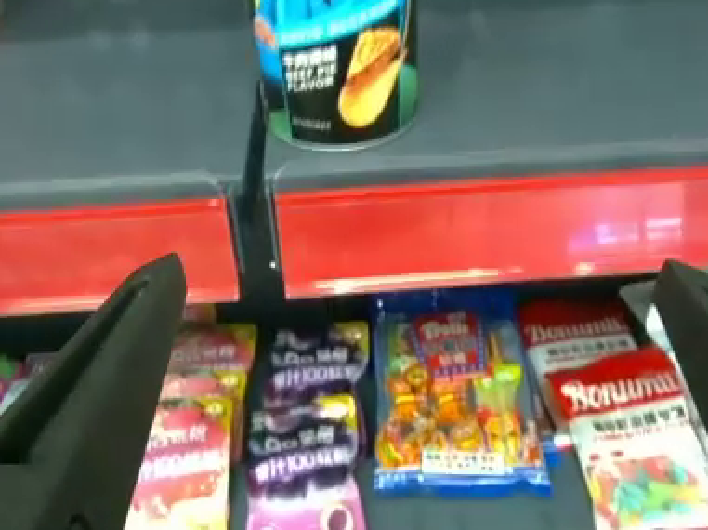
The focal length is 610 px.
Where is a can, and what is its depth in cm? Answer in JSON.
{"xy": [331, 6], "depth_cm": 20.0}
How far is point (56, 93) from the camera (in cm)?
28.0
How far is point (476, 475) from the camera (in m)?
0.546
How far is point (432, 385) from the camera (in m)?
0.599
